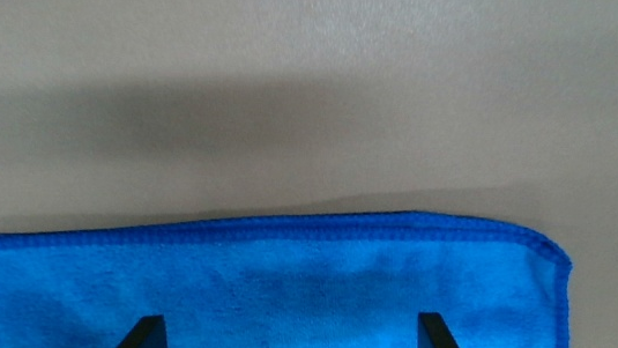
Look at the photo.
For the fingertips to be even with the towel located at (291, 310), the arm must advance 24 mm.
